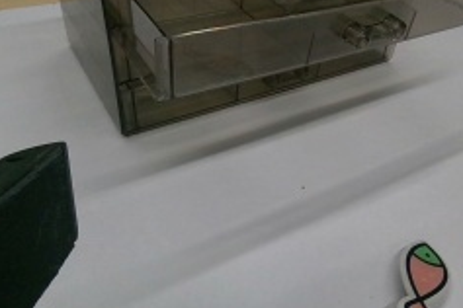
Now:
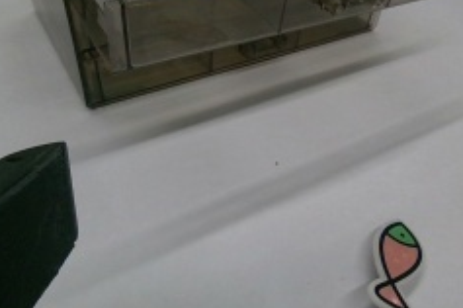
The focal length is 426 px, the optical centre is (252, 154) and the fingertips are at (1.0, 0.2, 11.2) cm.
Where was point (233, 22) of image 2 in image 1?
[261, 55]
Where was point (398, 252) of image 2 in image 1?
[425, 271]
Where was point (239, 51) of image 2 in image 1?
[264, 82]
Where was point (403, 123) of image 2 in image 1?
[422, 149]
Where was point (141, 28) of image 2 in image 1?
[181, 61]
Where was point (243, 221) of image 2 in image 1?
[273, 242]
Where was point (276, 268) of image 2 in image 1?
[307, 286]
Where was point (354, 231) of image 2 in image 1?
[381, 251]
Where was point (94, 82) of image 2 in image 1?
[130, 112]
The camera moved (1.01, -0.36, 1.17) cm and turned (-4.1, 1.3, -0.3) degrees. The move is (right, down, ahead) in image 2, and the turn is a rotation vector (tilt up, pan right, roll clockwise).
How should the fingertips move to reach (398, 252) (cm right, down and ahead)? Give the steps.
In image 1: (425, 271)
Lens distortion: small
Without the rotation = (425, 271) rotated by (4.1, -1.3, 0.3) degrees = (411, 239)
Shift in x = 411 − 398 = 13 px
Pixels from centre = 411 − 252 = 159 px
Depth = (focal length × move right − pixels from centre × move ahead) ÷ shift = (426 × 1.01 − 159 × 1.17) ÷ 13 = (430.26 − 186.03) ÷ 13 = 244.23 ÷ 13 = 18.8 cm
Right of the camera = (x − centre x) × depth ÷ focal length = (398 − 252) × 18.8 ÷ 426 = 6.4 cm
Down from the camera = (y − centre y) × depth ÷ focal length = (252 − 154) × 18.8 ÷ 426 = 4.3 cm
From the fingertips = (right, down, depth) − fingertips = (6.4, 4.3, 18.8) − (1.0, 0.2, 11.2) = (5.4, 4.1, 7.6) cm
Is that point where the fingertips would close? no
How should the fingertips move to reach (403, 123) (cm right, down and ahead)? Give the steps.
In image 1: (422, 149)
Lens distortion: small
Without the rotation = (422, 149) rotated by (4.1, -1.3, 0.3) degrees = (412, 119)
Shift in x = 412 − 403 = 9 px, too small to triangulate
Estimated depth ≈ 26.8 cm
Right of the camera = (x − centre x) × depth ÷ focal length = (403 − 252) × 26.8 ÷ 426 = 9.5 cm
Down from the camera = (y − centre y) × depth ÷ focal length = (123 − 154) × 26.8 ÷ 426 = -2.0 cm
From the fingertips = (right, down, depth) − fingertips = (9.5, -2.0, 26.8) − (1.0, 0.2, 11.2) = (8.5, -2.2, 15.6) cm
Is that point where the fingertips would close? no
